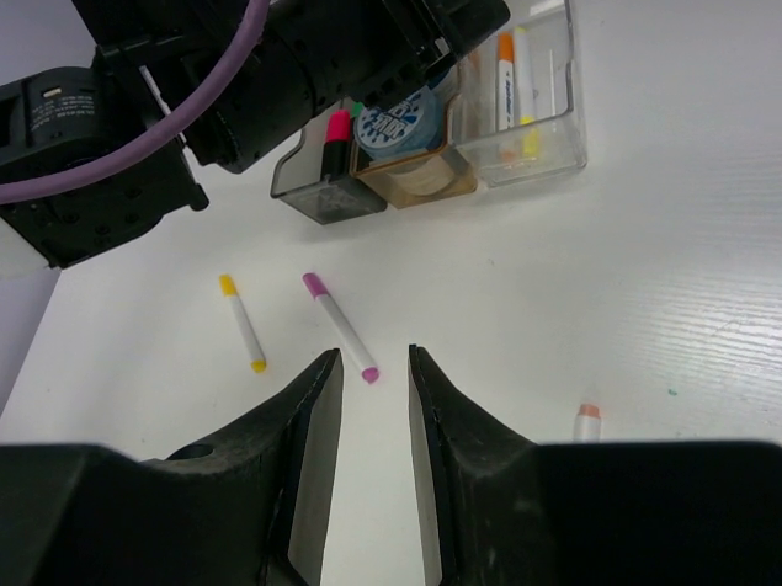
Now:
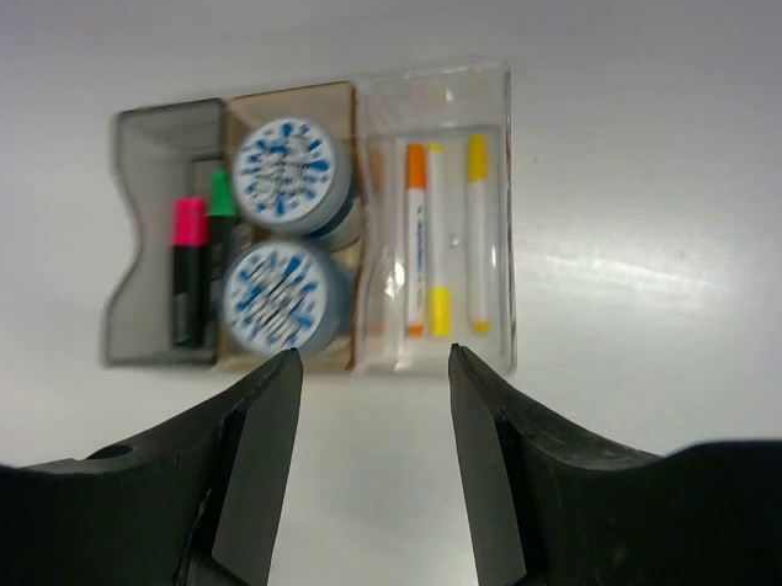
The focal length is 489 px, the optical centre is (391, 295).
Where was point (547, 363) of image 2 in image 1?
[621, 159]
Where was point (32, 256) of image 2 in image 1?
[234, 186]
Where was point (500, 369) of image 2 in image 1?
[579, 173]
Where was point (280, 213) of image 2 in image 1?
hidden
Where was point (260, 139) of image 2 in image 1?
hidden
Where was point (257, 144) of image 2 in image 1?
hidden
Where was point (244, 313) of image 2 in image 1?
[370, 127]
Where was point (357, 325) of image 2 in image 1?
[450, 117]
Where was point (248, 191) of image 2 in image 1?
hidden
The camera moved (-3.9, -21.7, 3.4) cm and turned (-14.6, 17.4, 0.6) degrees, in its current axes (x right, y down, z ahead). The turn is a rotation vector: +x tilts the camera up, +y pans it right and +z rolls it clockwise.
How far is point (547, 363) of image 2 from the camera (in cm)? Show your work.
Same point in image 1: (621, 159)
Lens distortion: small
Corrected for the turn = (621, 159) rotated by (14.6, -17.4, -0.6) degrees = (470, 29)
Disparity in y = 29 − 363 = -334 px
Pixels from centre = 29 − 295 = -266 px
Depth = (focal length × move down − pixels from centre × move ahead) ÷ disparity = (489 × (-21.7) − (-266) × 3.4) ÷ (-334) = (-10611.3 − (-904.4)) ÷ (-334) = -9706.9 ÷ (-334) = 29.1 cm
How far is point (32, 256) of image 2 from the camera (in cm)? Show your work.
Same point in image 1: (234, 186)
Lens distortion: small
Corrected for the turn = (234, 186) rotated by (14.6, -17.4, -0.6) degrees = (13, 12)
Disparity in y = 12 − 256 = -244 px
Pixels from centre = 12 − 295 = -283 px
Depth = (focal length × move down − pixels from centre × move ahead) ÷ disparity = (489 × (-21.7) − (-283) × 3.4) ÷ (-244) = (-10611.3 − (-962.2)) ÷ (-244) = -9649.1 ÷ (-244) = 39.5 cm
